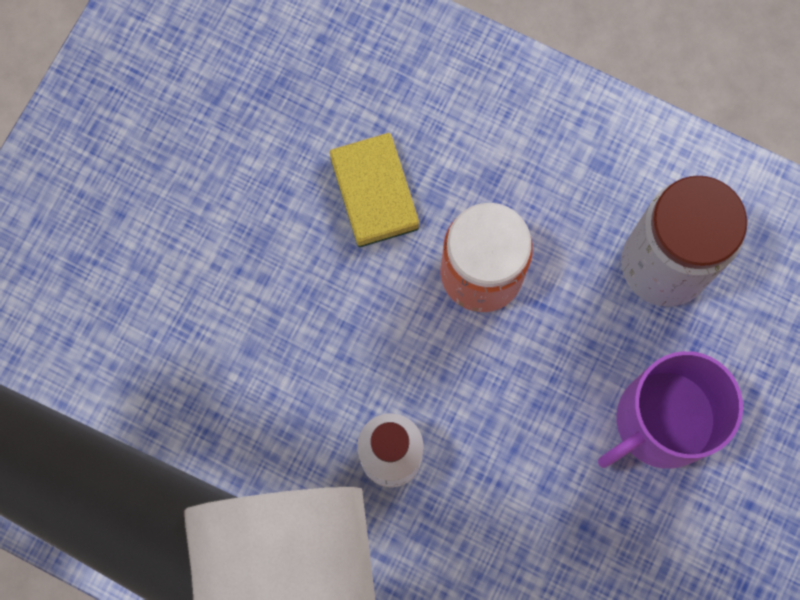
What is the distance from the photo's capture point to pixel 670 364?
1114 mm

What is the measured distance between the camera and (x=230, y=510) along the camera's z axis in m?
0.464

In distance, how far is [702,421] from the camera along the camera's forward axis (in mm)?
1150

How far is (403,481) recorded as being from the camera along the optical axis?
1.106m

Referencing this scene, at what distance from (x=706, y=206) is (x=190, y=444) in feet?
1.556

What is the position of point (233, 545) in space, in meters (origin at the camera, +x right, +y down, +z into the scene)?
(-0.057, 0.084, 0.461)

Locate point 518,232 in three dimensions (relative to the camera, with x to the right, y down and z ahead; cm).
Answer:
(9.5, -5.4, 107.9)

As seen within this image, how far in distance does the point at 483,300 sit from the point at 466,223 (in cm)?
7.6

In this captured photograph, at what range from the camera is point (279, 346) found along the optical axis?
116.9cm

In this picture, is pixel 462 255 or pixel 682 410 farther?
pixel 682 410

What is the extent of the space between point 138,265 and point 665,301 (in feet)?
1.512

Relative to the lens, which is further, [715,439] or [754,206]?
[754,206]

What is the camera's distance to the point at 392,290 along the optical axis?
3.867 feet

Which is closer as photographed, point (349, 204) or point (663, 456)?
point (663, 456)

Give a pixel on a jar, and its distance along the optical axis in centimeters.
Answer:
(485, 257), 107.5 centimeters

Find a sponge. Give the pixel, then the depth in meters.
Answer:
(374, 190), 1.173 meters

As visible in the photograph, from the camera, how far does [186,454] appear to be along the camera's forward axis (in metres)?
1.149

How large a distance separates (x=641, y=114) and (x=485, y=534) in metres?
0.402

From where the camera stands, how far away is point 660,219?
1.040 metres
